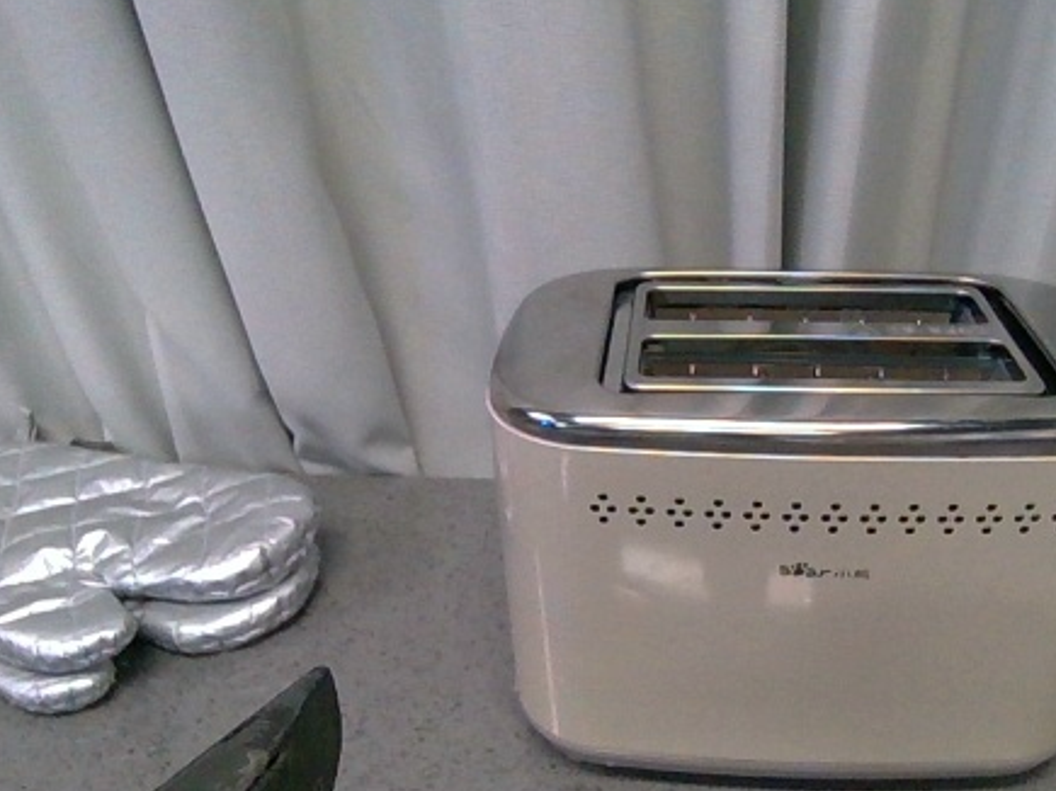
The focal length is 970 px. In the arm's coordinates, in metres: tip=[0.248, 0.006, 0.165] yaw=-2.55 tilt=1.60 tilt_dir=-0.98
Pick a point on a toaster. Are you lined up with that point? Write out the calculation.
Toaster: at (824, 513)
Spot straight below the gripper: below the picture
Gap right in the picture: about 0.052 m
Gap up in the picture: about 0.213 m
Picture right, in the arm's axes = (cos(yaw), sin(yaw)) = (cos(-2.55), sin(-2.55)) = (-0.830, -0.558)
Picture up, in the arm's axes = (-sin(yaw), cos(yaw)) = (0.558, -0.830)
Move = gap right * picture right + gap up * picture up = 0.052 * (-0.830, -0.558) + 0.213 * (0.558, -0.830) = (0.076, -0.206) m
New position = tip + move = (0.248, 0.006) + (0.076, -0.206) = (0.324, -0.200) m
Length of the move = sqrt(0.076^2 + (-0.206)^2) = 0.220 m
Lined up (within 0.02 m)? 0.220 >= 0.02, so no
